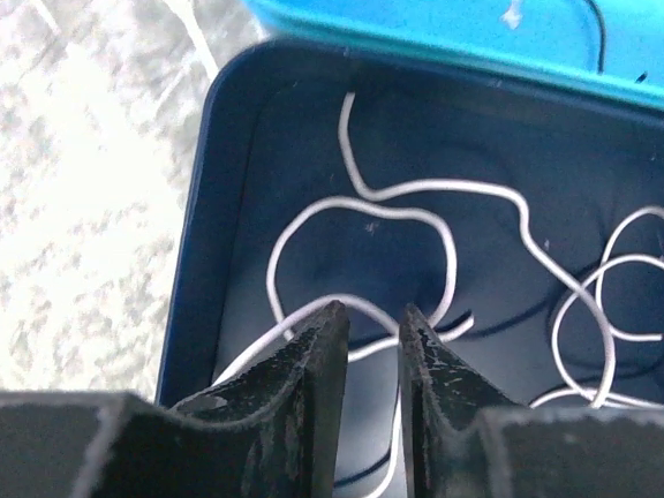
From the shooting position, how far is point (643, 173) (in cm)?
16.3

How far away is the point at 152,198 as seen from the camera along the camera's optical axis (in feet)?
0.604

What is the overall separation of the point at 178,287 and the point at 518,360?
12.2 centimetres

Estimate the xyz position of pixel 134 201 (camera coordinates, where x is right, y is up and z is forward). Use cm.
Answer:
(-6.9, 1.7, 18.5)

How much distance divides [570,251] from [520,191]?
0.094 ft

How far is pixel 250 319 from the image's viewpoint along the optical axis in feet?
0.605

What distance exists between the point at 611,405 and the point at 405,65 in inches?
5.71

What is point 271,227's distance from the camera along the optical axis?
179mm

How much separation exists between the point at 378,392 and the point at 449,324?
0.037m

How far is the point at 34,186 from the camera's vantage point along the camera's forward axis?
188 millimetres

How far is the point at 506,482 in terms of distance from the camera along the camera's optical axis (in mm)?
30

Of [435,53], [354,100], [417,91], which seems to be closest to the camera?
[435,53]

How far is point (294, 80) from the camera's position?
162 mm

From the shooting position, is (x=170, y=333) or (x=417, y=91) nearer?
(x=170, y=333)

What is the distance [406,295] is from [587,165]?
7.9 cm

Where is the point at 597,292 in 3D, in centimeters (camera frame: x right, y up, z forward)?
(9.6, -1.6, 17.0)

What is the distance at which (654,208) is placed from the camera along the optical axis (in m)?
0.164

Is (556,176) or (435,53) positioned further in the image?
(556,176)

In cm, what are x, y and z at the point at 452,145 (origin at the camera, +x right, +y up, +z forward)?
(4.2, 3.6, 16.9)

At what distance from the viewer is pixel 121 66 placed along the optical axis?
7.02 inches

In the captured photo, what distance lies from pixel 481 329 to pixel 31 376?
168mm

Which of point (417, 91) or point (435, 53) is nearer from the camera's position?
point (435, 53)

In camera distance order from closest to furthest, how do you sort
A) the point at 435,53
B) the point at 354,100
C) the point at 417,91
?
the point at 435,53
the point at 417,91
the point at 354,100
